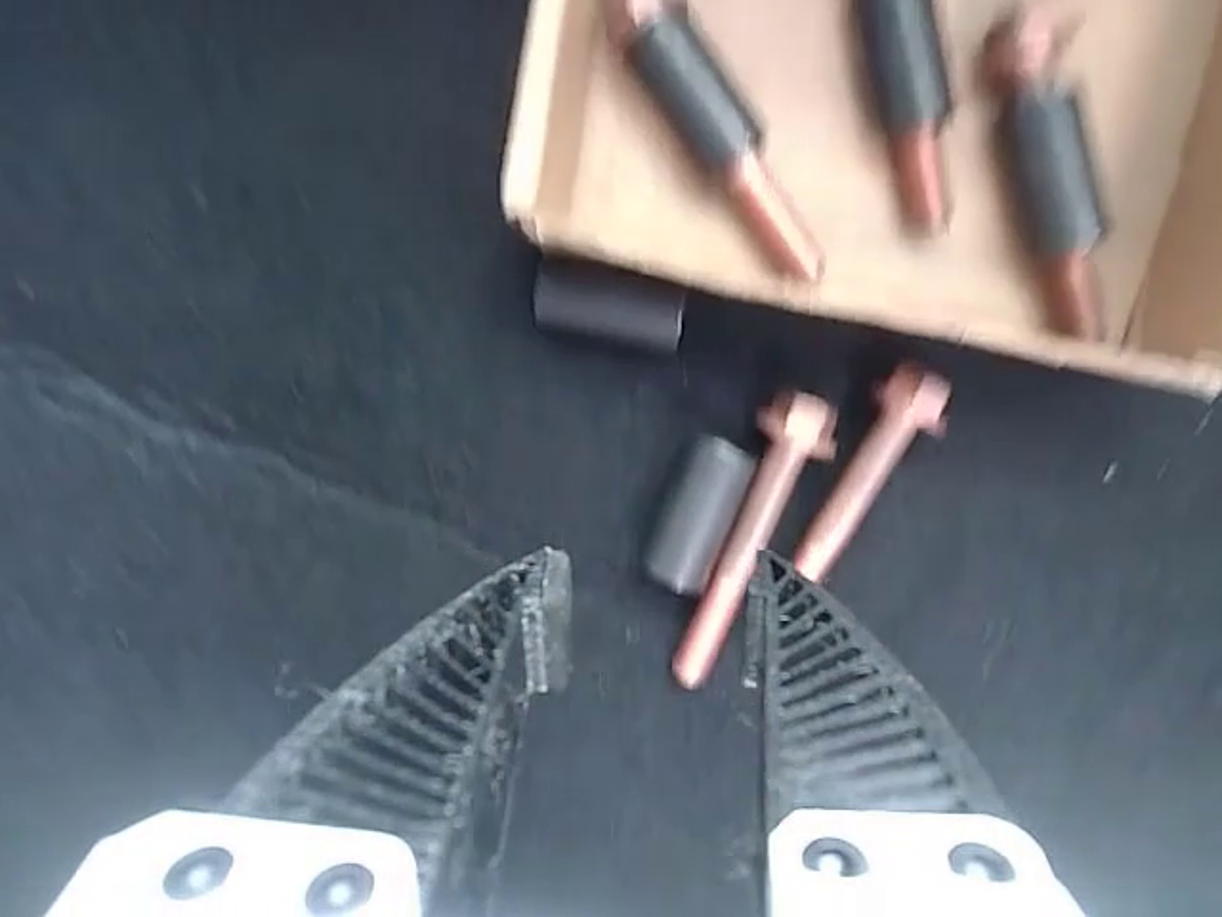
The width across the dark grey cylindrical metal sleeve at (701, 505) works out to 17 mm.
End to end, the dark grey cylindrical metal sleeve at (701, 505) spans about 41 mm.
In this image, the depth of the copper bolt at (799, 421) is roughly 214 mm.
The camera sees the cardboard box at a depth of 218 mm.
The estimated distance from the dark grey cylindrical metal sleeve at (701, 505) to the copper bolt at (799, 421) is 32 mm.
